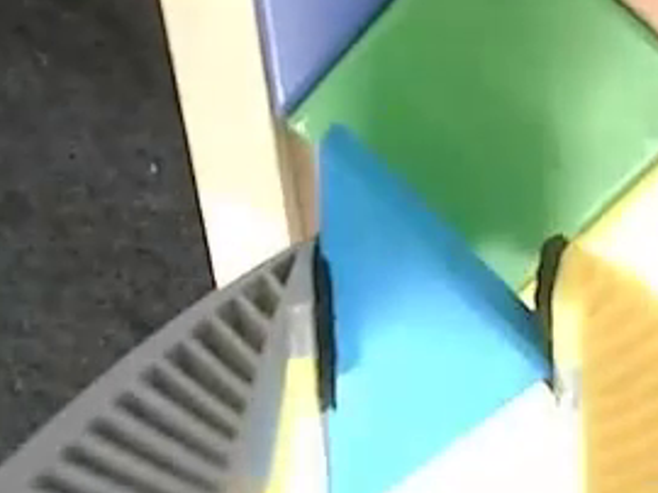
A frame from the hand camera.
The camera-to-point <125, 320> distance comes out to 16 centimetres.
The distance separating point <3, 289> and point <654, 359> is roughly 9 centimetres.
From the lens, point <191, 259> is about 15 centimetres away.
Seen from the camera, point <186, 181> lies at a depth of 14 centimetres.
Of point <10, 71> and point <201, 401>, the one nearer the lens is point <201, 401>.
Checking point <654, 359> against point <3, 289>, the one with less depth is point <654, 359>.
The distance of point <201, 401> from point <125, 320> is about 6 centimetres.
